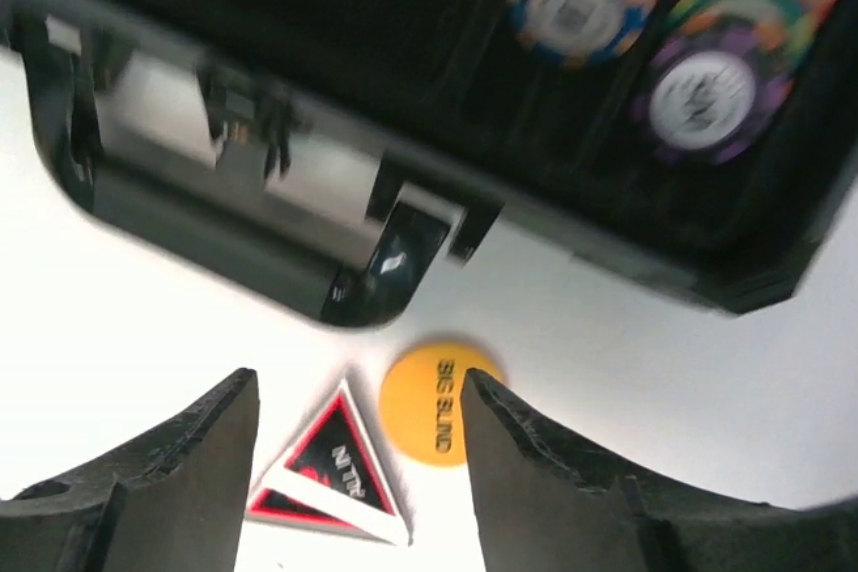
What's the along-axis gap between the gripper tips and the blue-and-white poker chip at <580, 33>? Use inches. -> 3.7 in
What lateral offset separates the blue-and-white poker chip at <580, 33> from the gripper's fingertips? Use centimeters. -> right 6.7 cm
